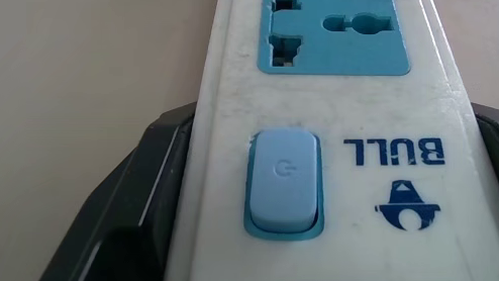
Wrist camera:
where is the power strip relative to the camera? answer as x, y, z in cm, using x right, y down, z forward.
(1.0, 1.9, 6.9)
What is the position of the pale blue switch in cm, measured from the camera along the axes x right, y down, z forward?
(0.0, 1.9, 6.5)
